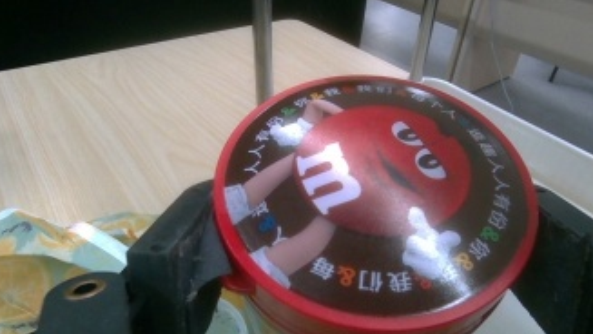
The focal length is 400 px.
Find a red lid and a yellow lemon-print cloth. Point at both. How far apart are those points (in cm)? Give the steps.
Red lid: pixel (376, 191), depth ≈ 7.9 cm
Yellow lemon-print cloth: pixel (13, 255), depth ≈ 20.3 cm
Difference in the image plane ≈ 17.7 cm
Depth difference = 20.3 - 7.9 = 12.4 cm
Straight-line distance = sqrt(difference in the image plane^2 + depth difference^2) = sqrt(17.7^2 + 12.4^2) = 21.6 cm
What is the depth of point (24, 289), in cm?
24.2
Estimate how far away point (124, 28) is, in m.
0.884
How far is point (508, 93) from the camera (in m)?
1.957
